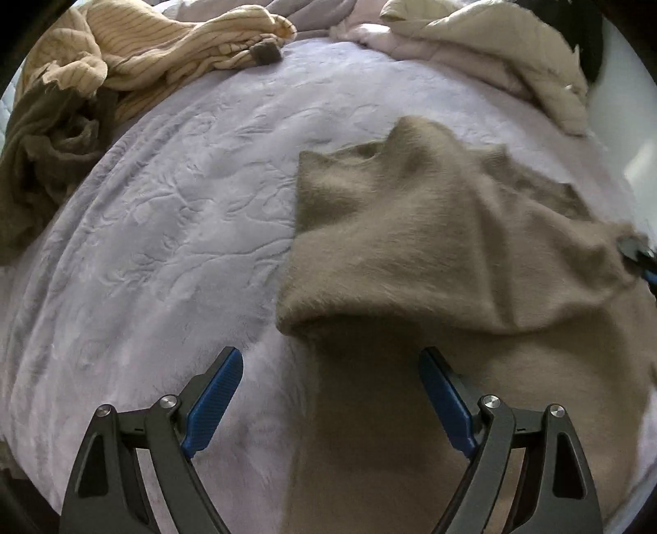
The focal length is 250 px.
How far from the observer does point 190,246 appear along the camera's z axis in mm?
155

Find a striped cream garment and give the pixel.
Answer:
[164,45]

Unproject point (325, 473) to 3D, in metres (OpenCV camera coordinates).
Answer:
(-0.002, 0.097, 0.099)

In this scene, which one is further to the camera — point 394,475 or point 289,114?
point 289,114

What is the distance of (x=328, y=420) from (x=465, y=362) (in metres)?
0.081

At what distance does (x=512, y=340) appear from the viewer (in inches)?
4.95

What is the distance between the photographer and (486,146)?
20.5cm

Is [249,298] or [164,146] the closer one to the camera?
[249,298]

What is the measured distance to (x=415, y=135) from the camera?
0.132 metres

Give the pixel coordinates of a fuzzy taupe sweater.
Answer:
[431,255]

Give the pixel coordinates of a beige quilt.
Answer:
[493, 54]

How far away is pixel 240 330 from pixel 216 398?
0.055 m

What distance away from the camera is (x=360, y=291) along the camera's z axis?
0.096 metres

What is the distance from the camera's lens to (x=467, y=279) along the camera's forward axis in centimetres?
9.9

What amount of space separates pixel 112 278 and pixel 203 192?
101 mm

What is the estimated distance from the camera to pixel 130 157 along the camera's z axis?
0.191 meters

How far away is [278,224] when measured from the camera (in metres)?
0.165

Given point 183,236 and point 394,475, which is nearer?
point 394,475

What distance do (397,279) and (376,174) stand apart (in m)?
0.096

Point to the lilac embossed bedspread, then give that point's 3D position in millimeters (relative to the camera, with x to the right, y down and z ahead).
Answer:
(164,214), at (-131, -51, 165)

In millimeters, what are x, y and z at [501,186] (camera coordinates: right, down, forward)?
(150, -81, 174)
